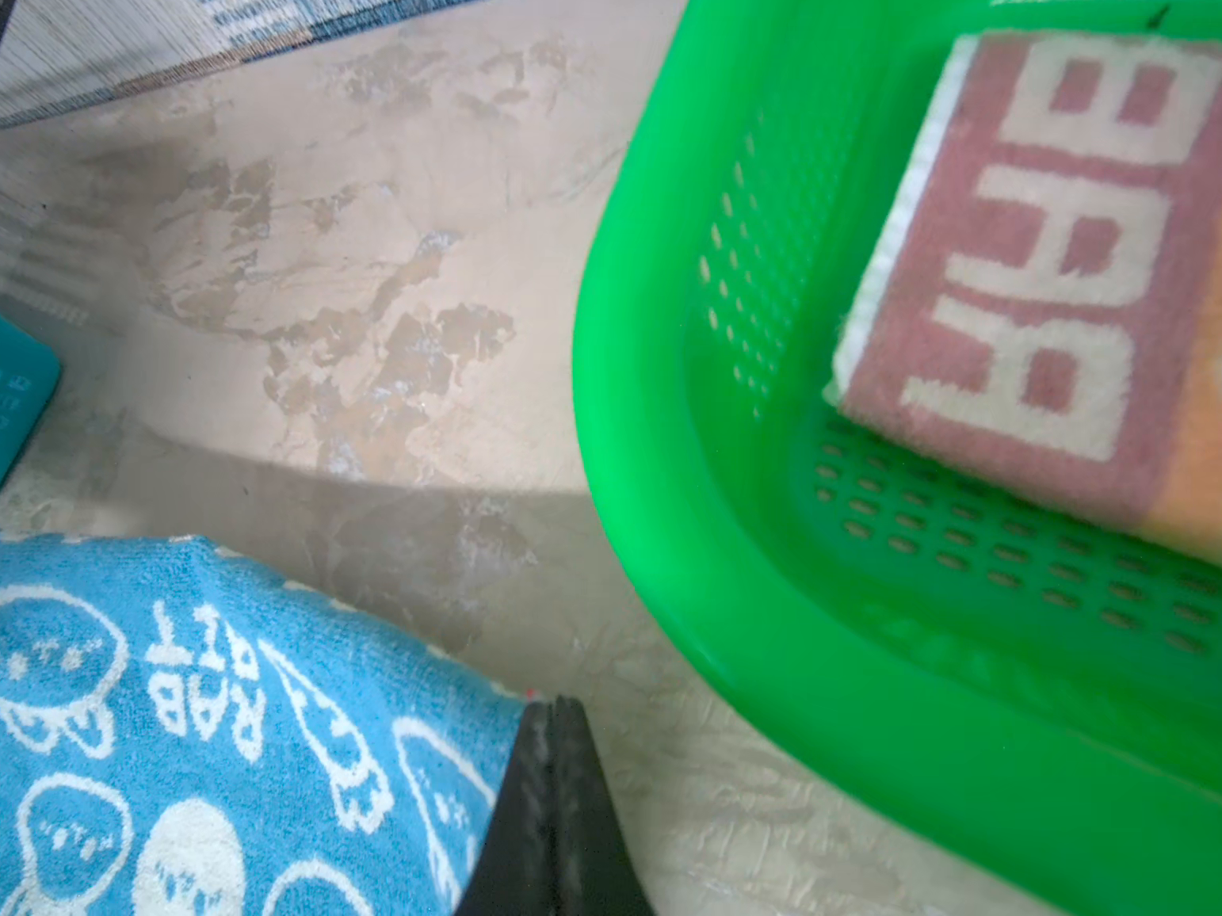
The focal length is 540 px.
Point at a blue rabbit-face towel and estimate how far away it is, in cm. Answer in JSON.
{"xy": [218, 749], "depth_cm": 19.0}
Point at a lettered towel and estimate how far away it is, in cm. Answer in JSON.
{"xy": [1078, 343], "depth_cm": 12.6}
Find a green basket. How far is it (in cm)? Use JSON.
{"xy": [1126, 700], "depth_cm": 12.4}
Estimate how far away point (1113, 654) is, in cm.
12.7
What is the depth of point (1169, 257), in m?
0.12
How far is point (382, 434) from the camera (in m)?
0.22
